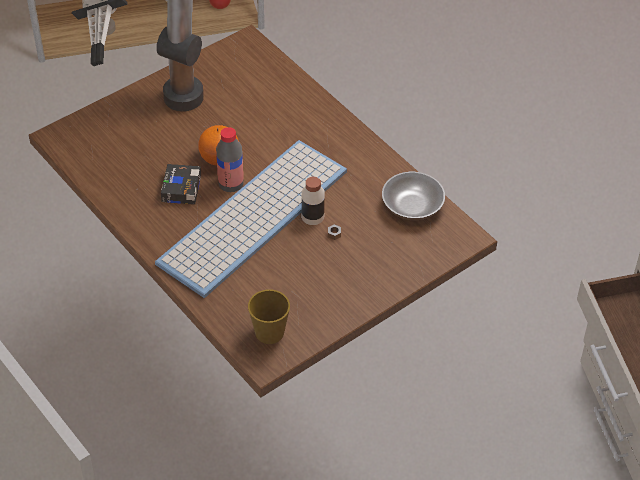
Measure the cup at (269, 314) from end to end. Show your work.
True span ≈ 9.8 cm
Edges: (269, 290), (269, 343)
Span in pixels = 343 - 290 = 53 px
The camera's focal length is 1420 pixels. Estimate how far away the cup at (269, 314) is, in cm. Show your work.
Distance = focal length · true span / span in pixels = 1420 · 9.8 / 53 = 262.6 cm
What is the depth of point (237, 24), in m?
4.595
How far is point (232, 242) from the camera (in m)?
2.784
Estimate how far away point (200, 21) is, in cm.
460.3
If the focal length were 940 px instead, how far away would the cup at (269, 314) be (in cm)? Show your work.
Distance = focal length · true span / span in pixels = 940 · 9.8 / 53 = 173.8 cm
